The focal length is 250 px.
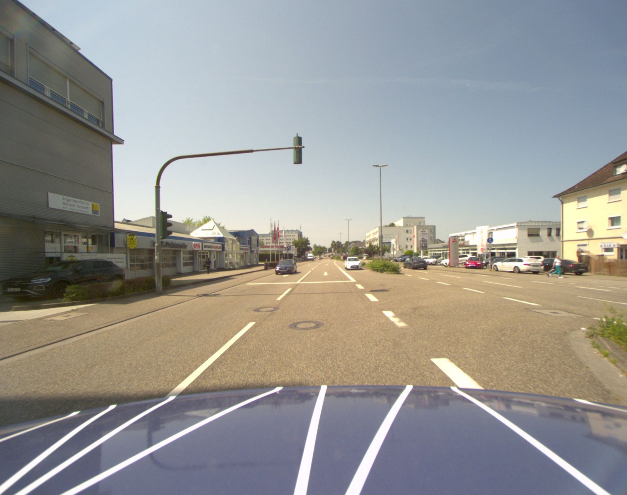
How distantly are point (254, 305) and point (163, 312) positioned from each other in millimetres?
2811

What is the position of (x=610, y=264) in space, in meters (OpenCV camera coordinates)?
(26.39, 1.49, 21.17)

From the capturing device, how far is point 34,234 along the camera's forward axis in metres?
13.5

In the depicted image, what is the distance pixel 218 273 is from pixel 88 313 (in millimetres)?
19790

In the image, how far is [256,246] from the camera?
52.1 meters

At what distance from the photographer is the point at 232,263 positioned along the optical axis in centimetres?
3574

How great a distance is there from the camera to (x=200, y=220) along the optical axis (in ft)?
239

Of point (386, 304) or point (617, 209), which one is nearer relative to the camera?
point (386, 304)

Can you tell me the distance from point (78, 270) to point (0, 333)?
21.2 ft

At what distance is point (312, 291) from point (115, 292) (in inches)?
297

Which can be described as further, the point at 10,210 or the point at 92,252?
the point at 92,252

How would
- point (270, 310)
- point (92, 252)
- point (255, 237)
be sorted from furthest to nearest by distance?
1. point (255, 237)
2. point (92, 252)
3. point (270, 310)

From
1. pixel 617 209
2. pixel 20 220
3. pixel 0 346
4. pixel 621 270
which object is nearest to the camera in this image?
pixel 0 346

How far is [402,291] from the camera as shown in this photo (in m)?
11.1

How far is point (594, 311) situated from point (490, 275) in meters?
15.9

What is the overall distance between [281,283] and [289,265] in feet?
25.5

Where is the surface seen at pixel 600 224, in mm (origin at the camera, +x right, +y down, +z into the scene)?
(31942, -2527, 26801)

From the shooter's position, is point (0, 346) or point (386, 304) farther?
point (386, 304)

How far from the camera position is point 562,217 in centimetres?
3155

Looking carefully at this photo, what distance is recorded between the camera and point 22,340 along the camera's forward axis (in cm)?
547

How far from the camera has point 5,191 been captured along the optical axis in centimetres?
1243

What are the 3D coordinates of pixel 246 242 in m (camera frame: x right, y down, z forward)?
(-12.44, -0.78, 47.75)

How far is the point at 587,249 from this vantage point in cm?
2821
